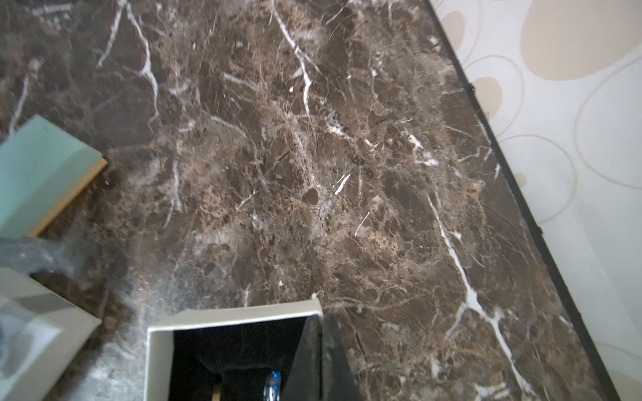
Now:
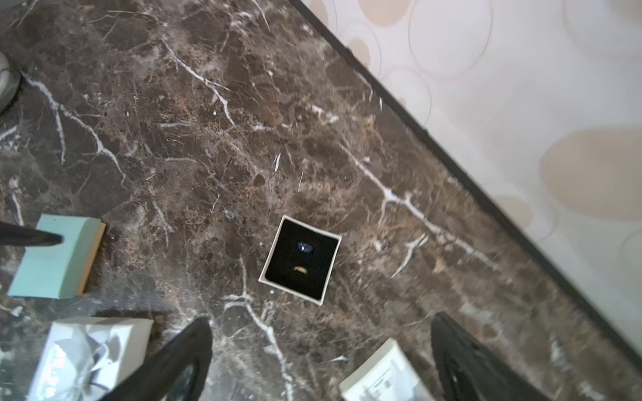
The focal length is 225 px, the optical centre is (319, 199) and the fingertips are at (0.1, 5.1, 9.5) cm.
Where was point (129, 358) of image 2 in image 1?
[32, 378]
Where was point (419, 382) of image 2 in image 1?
out of view
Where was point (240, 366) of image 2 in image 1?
out of view
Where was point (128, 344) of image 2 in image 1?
[42, 354]
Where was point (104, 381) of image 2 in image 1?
out of view
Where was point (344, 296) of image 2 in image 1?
out of view
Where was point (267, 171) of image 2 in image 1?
[325, 190]
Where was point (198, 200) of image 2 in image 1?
[228, 186]
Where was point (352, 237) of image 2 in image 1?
[404, 336]
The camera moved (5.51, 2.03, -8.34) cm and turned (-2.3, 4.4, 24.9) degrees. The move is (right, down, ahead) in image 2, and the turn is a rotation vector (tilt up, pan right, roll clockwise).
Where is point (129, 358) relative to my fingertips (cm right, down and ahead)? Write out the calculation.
In image 1: (32, 378)
Lens distortion: small
With the camera's turn undone = (32, 378) rotated by (2.3, -4.4, -24.9) degrees = (107, 490)
Disparity in y = 490 - 358 = 132 px
Pixels from centre = 490 - 199 = 291 px
Depth = (focal length · move down - pixels from centre · move ahead) / disparity = (225 · 2.03 - 291 · (-8.34)) / 132 = (456.75 - (-2426.94)) / 132 = 2883.69 / 132 = 21.8 cm
Right of the camera ≈ -18.5 cm
Down from the camera ≈ 14.4 cm
From the fingertips = (right, down, depth) - fingertips = (-18.5, 14.4, 21.8) - (0.1, 5.1, 9.5) = (-18.6, 9.3, 12.3) cm
Between the fingers? no
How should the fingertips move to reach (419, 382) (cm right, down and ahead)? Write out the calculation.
In image 1: out of view, so can't triangulate
Estimated depth ≈ 23.1 cm
Right of the camera ≈ 10.3 cm
Down from the camera ≈ 17.6 cm
From the fingertips = (right, down, depth) - fingertips = (10.3, 17.6, 23.1) - (0.1, 5.1, 9.5) = (10.2, 12.5, 13.6) cm
Between the fingers? no
